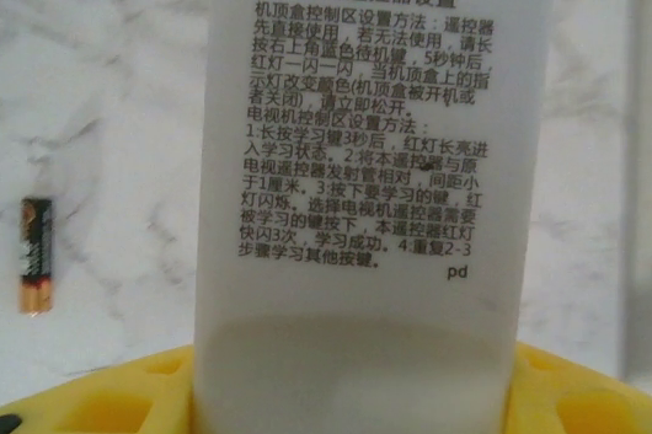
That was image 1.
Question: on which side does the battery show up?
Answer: Left

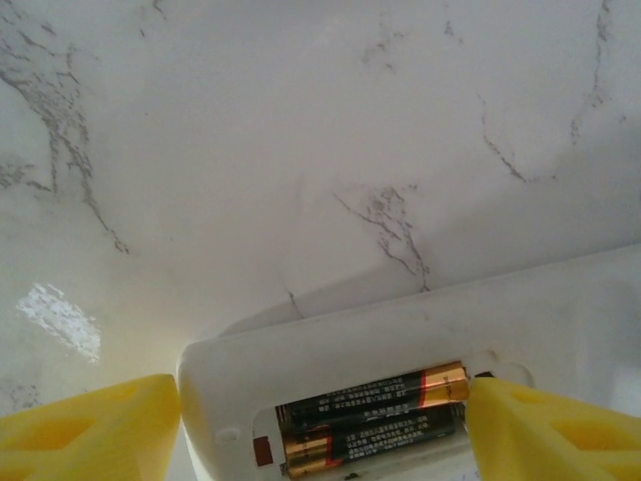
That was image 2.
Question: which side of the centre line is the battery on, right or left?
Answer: Right

